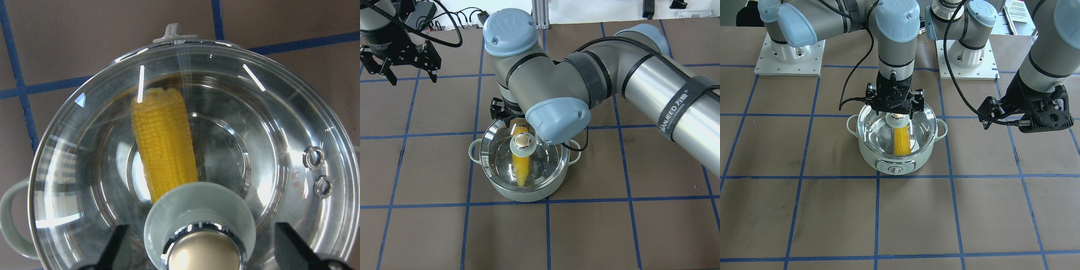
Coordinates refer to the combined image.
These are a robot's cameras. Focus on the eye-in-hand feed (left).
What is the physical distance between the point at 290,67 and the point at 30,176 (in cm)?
29.4

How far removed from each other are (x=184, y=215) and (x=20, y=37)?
0.297 meters

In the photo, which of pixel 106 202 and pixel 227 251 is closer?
pixel 227 251

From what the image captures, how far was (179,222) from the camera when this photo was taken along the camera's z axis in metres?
0.154

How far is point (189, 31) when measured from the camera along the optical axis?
0.308m

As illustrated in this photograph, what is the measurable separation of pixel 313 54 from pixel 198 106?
0.526 ft

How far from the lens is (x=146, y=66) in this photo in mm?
196

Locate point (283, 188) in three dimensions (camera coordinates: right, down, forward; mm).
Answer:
(98, 55, 256)

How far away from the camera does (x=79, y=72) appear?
0.316 metres

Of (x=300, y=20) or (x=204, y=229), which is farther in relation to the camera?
(x=300, y=20)

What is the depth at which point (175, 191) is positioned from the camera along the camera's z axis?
0.171 meters

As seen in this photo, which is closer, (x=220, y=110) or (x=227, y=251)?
(x=227, y=251)

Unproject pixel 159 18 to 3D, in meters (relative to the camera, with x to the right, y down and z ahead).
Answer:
(-0.028, -0.135, 0.306)

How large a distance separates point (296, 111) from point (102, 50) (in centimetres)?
23.0

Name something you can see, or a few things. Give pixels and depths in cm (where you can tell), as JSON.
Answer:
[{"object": "shiny gold-metallic knob", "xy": [202, 257], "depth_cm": 14.6}, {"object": "round clear glass lid", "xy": [264, 129]}]

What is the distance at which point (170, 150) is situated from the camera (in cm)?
23.5

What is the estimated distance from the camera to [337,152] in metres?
0.198

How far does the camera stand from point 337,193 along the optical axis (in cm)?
20.2
